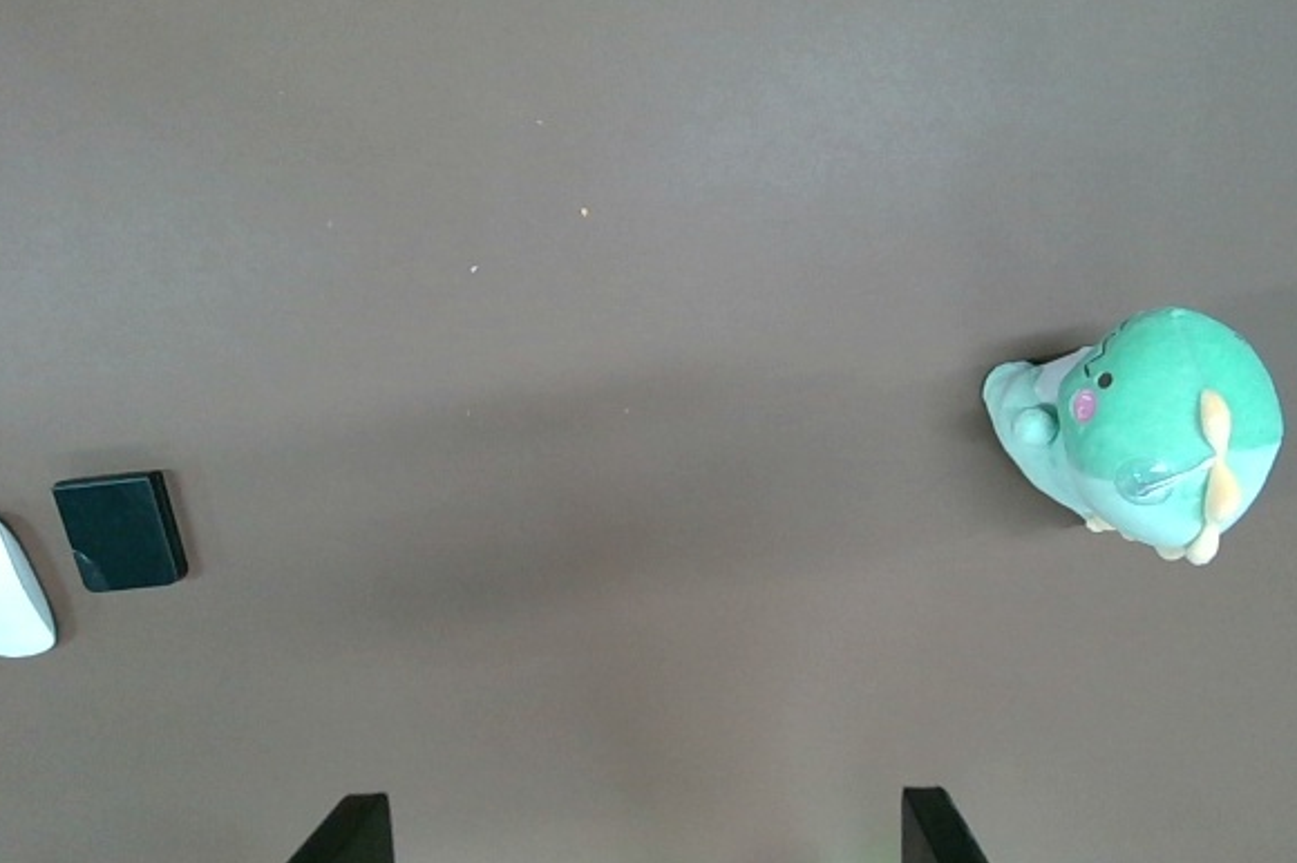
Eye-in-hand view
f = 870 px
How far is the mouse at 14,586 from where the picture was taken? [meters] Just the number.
0.627
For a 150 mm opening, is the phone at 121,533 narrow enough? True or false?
true
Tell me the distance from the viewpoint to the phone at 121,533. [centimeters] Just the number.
61.1
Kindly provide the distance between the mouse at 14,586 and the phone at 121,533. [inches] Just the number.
3.9
